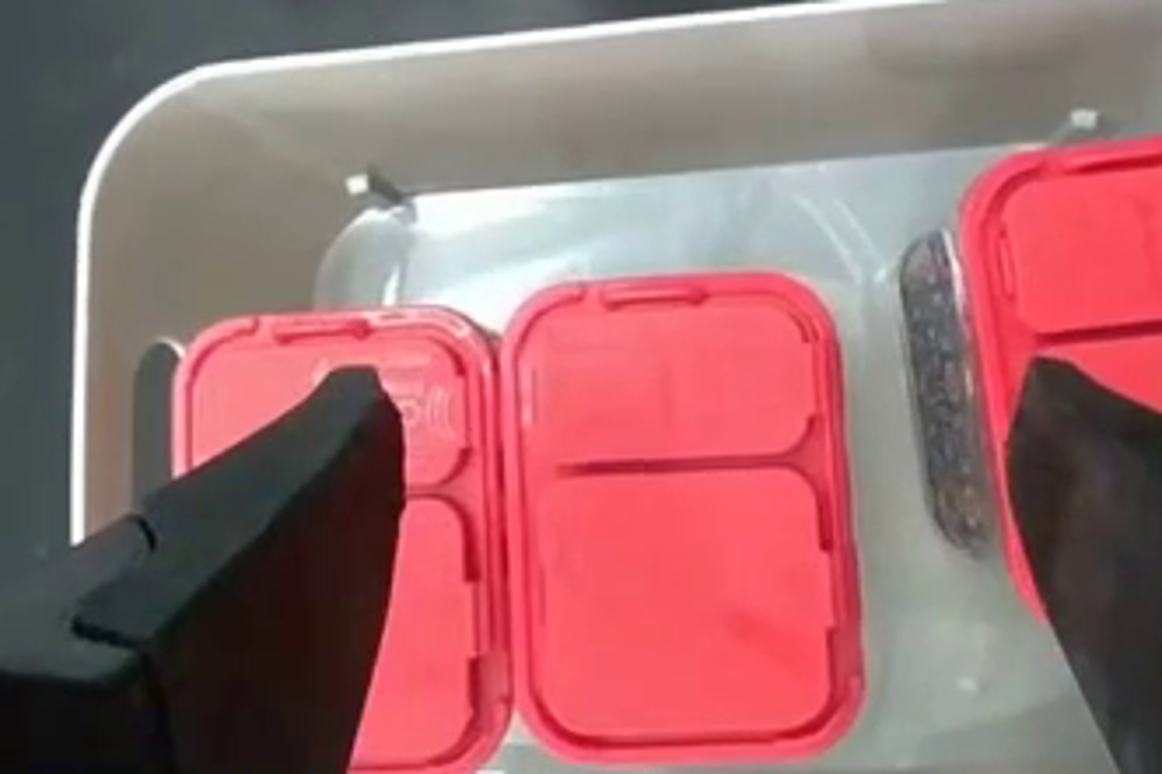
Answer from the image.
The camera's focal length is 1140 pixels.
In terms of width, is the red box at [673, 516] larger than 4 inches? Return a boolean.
False
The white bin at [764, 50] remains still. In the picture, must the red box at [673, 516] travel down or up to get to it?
Up.
